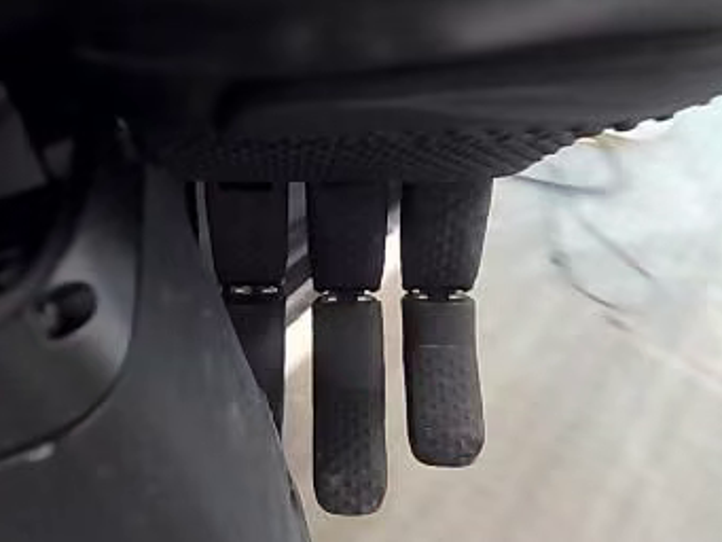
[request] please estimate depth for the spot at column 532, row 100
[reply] The depth is 6.5 cm.
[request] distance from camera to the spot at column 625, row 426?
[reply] About 72.1 cm from the camera.
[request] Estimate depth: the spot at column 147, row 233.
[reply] 6.6 cm from the camera.
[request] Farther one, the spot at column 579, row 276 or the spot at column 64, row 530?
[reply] My answer is the spot at column 579, row 276.
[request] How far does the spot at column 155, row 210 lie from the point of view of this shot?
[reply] Roughly 6.7 cm from the viewpoint.
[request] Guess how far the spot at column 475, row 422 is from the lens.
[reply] The camera is 14.6 cm from the spot at column 475, row 422.
